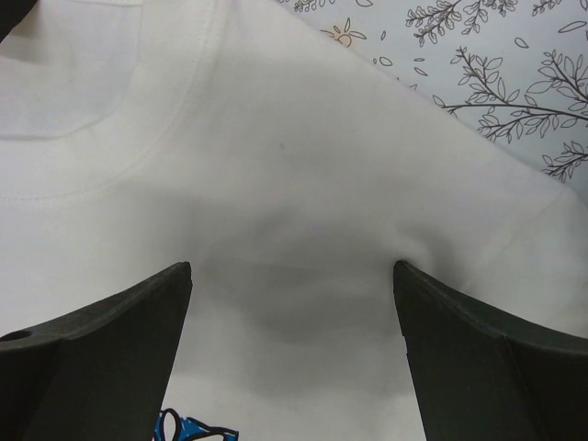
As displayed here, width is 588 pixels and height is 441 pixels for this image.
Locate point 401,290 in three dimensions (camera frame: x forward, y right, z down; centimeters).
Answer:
(13.8, 4.1, 2.5)

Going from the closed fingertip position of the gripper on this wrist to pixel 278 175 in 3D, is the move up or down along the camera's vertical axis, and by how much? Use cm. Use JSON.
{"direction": "up", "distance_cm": 4.0}

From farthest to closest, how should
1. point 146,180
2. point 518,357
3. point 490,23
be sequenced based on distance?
1. point 146,180
2. point 490,23
3. point 518,357

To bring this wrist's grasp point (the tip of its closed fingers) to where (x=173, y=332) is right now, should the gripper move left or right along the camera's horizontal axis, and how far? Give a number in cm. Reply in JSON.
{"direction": "left", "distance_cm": 4.1}

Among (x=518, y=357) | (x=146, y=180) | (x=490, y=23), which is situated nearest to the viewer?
(x=518, y=357)

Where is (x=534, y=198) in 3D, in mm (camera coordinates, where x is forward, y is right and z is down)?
(140, 94, -10)

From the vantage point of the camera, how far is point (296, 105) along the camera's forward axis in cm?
14.5

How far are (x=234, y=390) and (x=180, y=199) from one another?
0.092 meters

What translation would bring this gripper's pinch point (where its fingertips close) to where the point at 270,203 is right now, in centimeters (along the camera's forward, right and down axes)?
(0.3, -0.9, -2.8)

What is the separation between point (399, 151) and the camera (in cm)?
14.3

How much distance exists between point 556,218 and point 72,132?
0.205 meters

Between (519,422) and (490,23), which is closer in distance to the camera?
(519,422)

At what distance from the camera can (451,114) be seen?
0.459 feet

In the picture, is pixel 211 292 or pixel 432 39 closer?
pixel 432 39

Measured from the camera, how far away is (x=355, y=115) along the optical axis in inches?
5.64

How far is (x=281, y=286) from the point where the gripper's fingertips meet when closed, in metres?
0.012

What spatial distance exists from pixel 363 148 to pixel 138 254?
109 millimetres

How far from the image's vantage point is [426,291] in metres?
0.111

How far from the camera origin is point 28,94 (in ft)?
0.512

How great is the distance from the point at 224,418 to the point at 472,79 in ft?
0.602

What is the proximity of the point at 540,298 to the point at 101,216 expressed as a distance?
192mm

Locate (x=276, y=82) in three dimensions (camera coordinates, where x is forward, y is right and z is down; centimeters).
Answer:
(14.4, -0.7, -5.7)

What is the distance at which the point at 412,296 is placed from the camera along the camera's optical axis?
0.409ft

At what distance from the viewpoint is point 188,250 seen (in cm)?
15.9

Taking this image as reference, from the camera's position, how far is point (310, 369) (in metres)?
0.163

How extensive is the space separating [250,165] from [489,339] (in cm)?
10.7

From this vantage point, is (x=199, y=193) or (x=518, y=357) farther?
(x=199, y=193)
